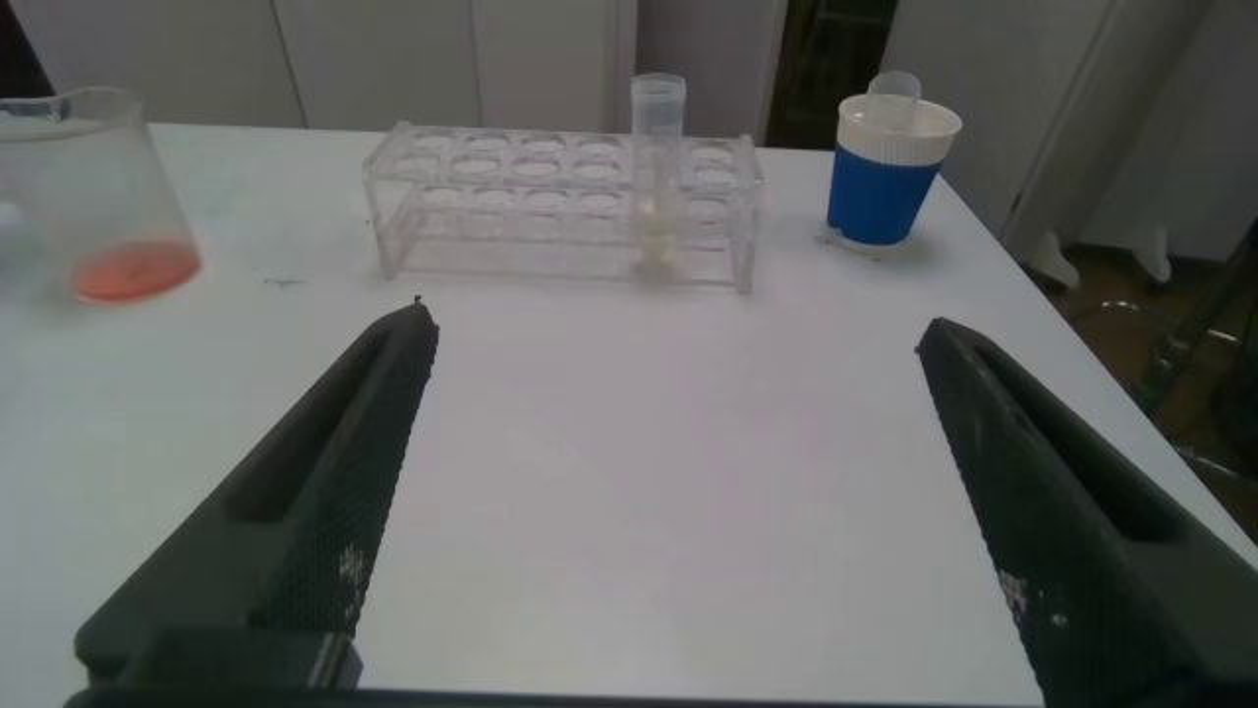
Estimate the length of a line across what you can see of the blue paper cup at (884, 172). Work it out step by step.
True size ≈ 6.3 cm
Edge pixels: (835, 166), (932, 178)
Size in the image = sqrt((932 - 835)^2 + (178 - 166)^2) = 98 px
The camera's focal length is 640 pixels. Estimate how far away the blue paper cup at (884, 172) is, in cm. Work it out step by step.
Distance from the camera = focal length * true size / size in the image = 640 * 6.3 / 98 = 41.1 cm
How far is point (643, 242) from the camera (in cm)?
40.3
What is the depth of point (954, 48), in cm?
139.7
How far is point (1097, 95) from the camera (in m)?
1.409
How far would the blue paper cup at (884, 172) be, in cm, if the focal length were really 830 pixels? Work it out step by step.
Distance from the camera = focal length * true size / size in the image = 830 * 6.3 / 98 = 53.4 cm
